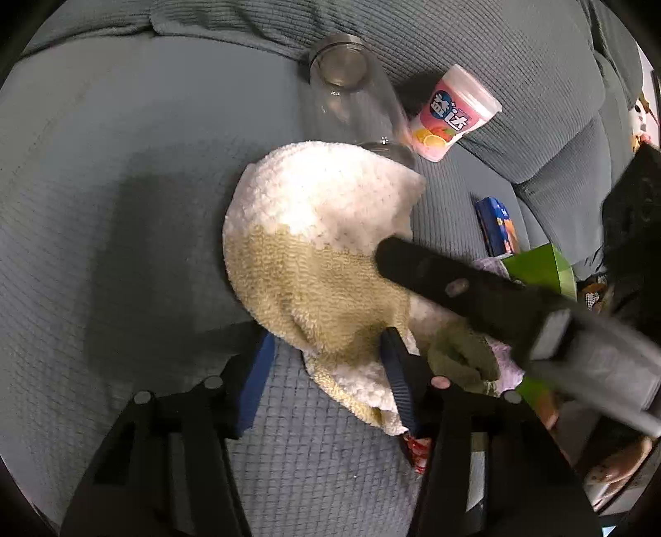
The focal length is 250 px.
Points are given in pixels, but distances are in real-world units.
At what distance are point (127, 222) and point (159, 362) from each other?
7.7 centimetres

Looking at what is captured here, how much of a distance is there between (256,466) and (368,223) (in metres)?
0.14

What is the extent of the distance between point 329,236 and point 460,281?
2.66 inches

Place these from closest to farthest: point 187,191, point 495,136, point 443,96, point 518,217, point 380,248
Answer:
point 380,248 → point 187,191 → point 443,96 → point 495,136 → point 518,217

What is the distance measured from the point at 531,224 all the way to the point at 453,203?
385 millimetres

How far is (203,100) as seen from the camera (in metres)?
0.14

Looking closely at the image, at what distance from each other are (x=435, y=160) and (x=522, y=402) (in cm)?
25.9

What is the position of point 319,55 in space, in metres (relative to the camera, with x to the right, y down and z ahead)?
(-0.010, -0.198, 0.171)

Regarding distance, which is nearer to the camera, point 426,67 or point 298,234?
point 298,234

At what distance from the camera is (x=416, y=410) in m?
0.07

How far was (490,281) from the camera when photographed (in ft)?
0.21

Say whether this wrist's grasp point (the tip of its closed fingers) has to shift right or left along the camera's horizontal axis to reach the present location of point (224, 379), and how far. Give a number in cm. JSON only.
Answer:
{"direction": "left", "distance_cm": 3.7}

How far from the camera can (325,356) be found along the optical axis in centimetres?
10.8

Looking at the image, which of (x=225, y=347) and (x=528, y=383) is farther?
(x=528, y=383)

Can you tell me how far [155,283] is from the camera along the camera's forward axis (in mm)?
104

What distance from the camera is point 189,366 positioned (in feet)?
0.33

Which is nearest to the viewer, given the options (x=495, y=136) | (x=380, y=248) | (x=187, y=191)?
(x=380, y=248)

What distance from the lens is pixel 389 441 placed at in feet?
0.45

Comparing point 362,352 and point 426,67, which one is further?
point 426,67

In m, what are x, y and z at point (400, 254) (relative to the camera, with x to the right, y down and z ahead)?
(0.027, -0.006, 0.094)

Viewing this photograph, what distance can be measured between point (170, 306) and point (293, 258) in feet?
0.22

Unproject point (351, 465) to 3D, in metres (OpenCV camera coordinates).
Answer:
(0.013, 0.118, 0.120)

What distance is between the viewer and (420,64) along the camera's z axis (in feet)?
0.65

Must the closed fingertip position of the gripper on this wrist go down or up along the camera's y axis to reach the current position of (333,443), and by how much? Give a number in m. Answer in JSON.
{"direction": "down", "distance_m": 0.064}

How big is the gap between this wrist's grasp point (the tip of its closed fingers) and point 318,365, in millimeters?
18

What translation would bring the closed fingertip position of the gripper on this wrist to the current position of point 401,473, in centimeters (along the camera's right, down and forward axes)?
(5.0, 10.9, 0.1)

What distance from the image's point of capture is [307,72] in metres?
0.21
